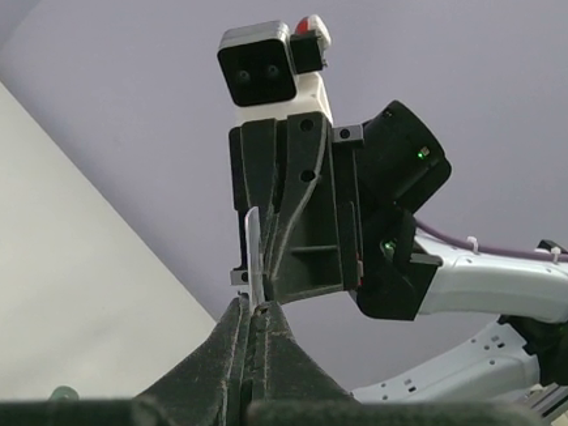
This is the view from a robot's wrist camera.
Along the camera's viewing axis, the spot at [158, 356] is 62 centimeters out.
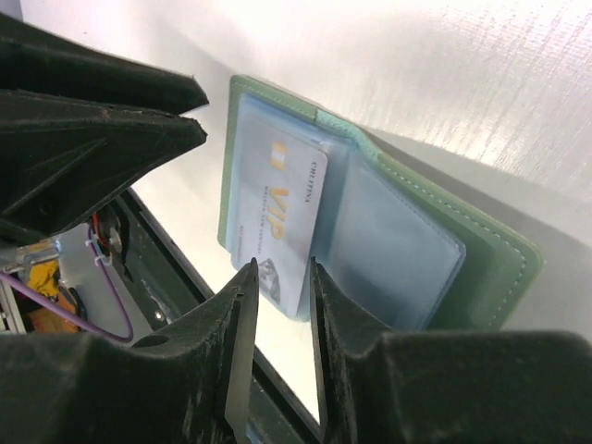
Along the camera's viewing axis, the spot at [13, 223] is 14 centimeters out.
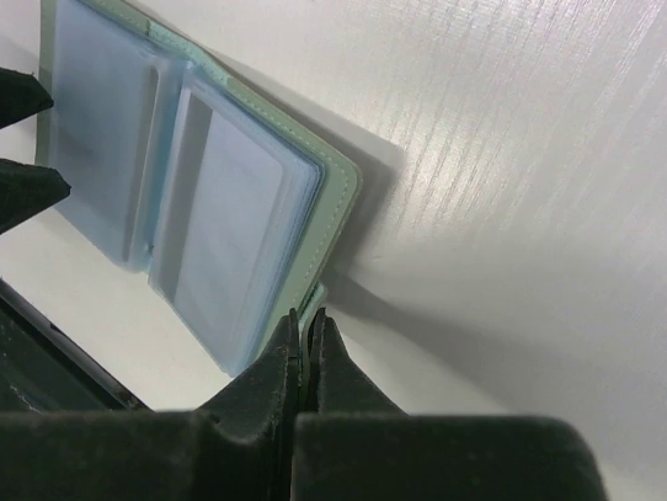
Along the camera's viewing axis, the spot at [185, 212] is 17 centimeters out.
